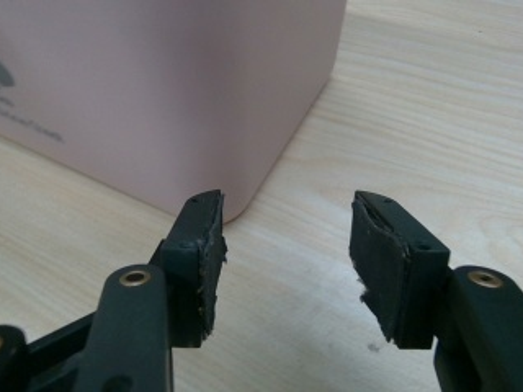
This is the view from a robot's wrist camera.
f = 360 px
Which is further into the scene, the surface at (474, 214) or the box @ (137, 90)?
The more distant is the surface at (474, 214).

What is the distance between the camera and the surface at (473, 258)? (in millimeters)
Somewhere near 154 mm.

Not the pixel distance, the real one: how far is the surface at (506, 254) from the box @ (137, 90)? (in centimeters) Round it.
They're about 16 cm apart.

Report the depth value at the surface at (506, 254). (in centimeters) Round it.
Estimated at 15 cm.

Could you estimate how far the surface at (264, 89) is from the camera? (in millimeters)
Close to 127 mm.

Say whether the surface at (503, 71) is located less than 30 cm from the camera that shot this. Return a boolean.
True

